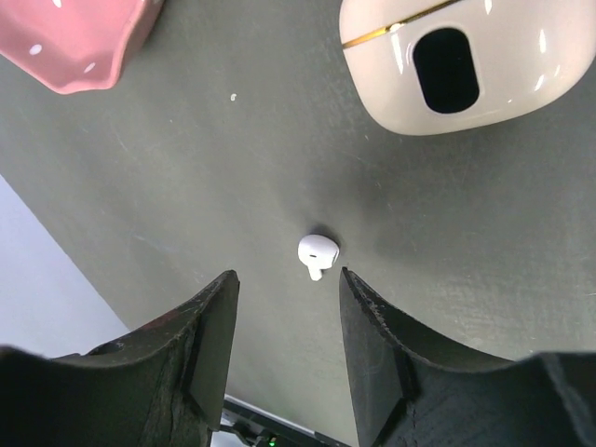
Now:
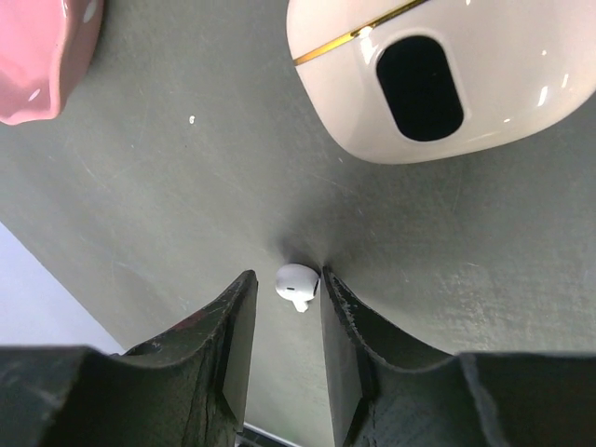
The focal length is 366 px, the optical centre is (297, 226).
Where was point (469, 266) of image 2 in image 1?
[471, 235]
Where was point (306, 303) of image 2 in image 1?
[321, 271]
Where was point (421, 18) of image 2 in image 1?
[453, 14]
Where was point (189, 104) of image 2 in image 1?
[233, 83]
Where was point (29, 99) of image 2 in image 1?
[84, 71]
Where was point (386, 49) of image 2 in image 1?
[422, 38]
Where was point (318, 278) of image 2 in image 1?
[337, 249]
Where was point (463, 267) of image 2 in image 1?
[466, 236]
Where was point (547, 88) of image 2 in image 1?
[543, 75]
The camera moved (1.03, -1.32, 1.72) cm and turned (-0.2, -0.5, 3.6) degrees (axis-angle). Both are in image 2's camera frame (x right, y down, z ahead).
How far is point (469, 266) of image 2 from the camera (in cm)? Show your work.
In image 1: (471, 235)
Lens distortion: small
Without the rotation = (471, 235) rotated by (0.2, 0.5, -3.6) degrees = (475, 223)
Disparity in y = 223 − 266 = -43 px
Pixels from centre = 223 − 226 = -3 px
Depth = (focal length × move down − pixels from centre × move ahead) ÷ disparity = (366 × (-1.32) − (-3) × 1.72) ÷ (-43) = (-483.12 − (-5.16)) ÷ (-43) = -477.96 ÷ (-43) = 11.1 cm
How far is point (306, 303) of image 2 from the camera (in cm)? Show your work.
In image 1: (321, 271)
Lens distortion: small
Without the rotation = (321, 271) rotated by (0.2, 0.5, -3.6) degrees = (327, 268)
Disparity in y = 268 − 303 = -35 px
Pixels from centre = 268 − 226 = 42 px
Depth = (focal length × move down − pixels from centre × move ahead) ÷ disparity = (366 × (-1.32) − 42 × 1.72) ÷ (-35) = (-483.12 − 72.24) ÷ (-35) = -555.36 ÷ (-35) = 15.9 cm
